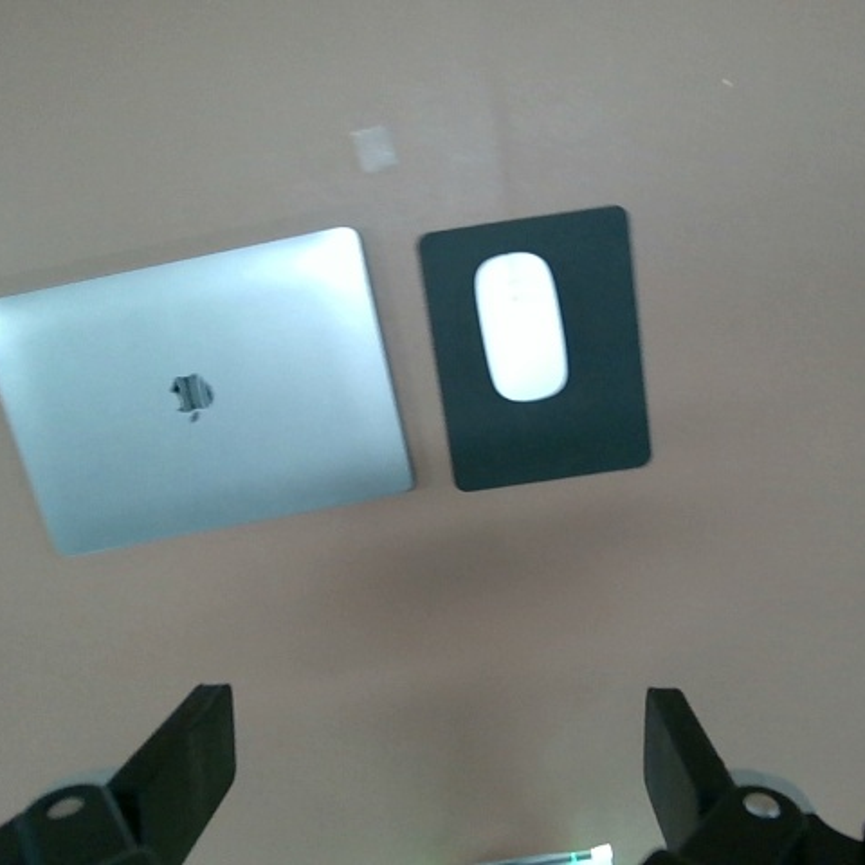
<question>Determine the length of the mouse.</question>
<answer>11.6 centimetres</answer>
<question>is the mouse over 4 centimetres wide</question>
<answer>yes</answer>
